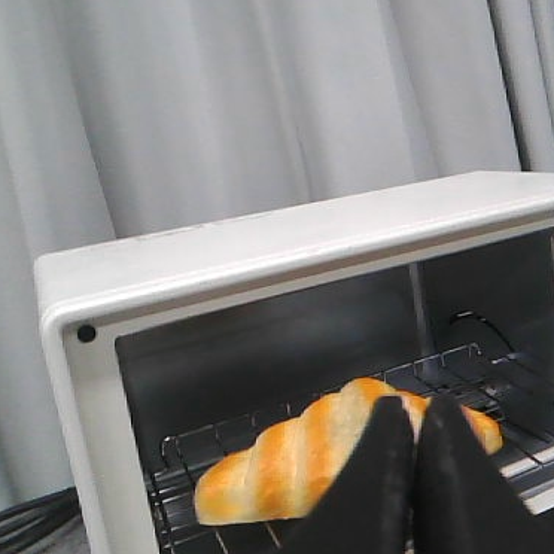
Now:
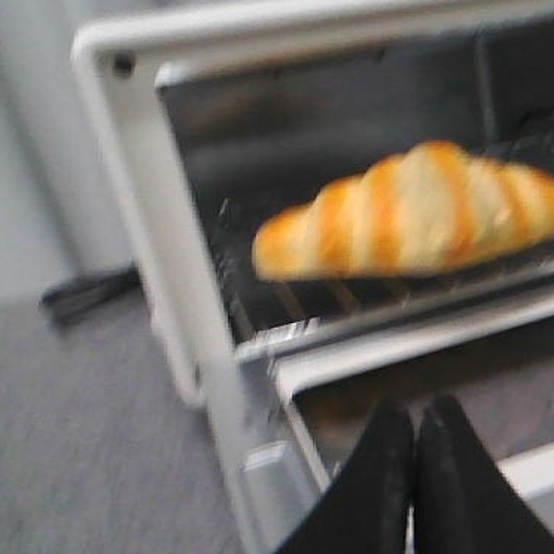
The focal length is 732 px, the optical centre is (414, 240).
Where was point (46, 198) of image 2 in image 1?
out of view
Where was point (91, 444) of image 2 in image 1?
out of view
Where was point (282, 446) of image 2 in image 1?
out of view
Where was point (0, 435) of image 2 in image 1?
out of view
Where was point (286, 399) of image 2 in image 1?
out of view
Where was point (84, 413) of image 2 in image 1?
out of view
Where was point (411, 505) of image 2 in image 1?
on the gripper
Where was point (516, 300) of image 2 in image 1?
hidden
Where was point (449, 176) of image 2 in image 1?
hidden
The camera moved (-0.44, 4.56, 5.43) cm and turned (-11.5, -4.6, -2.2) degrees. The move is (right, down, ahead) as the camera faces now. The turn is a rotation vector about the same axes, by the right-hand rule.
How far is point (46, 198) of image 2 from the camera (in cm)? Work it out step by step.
Match in image 1: out of view, so can't triangulate
Depth ≈ 61.5 cm
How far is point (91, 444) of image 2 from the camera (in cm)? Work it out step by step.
Match in image 1: out of view, so can't triangulate
Depth ≈ 38.9 cm
